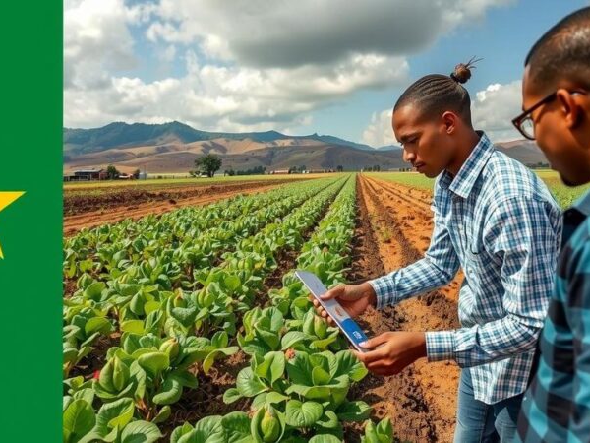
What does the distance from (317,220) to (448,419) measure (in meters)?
11.2

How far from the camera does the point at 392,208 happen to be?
2201 centimetres

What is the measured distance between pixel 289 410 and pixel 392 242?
9.49 metres

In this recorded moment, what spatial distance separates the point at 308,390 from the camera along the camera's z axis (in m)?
2.92

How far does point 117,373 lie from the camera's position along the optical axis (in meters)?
3.09

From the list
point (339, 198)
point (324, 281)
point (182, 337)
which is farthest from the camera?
point (339, 198)

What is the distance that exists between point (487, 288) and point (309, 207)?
1388 centimetres

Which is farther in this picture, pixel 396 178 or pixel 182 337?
pixel 396 178

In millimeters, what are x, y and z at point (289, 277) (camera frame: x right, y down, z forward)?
(-64, 647, 5507)

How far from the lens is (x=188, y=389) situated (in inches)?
156

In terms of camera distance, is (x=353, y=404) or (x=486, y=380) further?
(x=353, y=404)

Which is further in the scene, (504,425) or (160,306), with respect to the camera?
(160,306)

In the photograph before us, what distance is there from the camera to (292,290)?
4914 mm

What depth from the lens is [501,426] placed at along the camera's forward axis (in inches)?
80.3

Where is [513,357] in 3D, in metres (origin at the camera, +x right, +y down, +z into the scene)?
(0.87, 0.54, 1.90)

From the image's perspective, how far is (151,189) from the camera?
36.3m

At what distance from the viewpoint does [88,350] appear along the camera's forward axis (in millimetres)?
3994

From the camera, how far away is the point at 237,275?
18.6 ft

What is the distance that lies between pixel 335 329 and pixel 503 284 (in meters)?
2.32

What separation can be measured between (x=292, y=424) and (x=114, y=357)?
133 centimetres

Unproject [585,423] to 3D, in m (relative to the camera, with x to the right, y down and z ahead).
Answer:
(0.54, 0.38, 0.89)

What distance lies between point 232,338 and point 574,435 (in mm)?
4265

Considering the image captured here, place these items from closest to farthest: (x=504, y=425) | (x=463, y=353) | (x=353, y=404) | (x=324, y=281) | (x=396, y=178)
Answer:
(x=463, y=353), (x=504, y=425), (x=353, y=404), (x=324, y=281), (x=396, y=178)
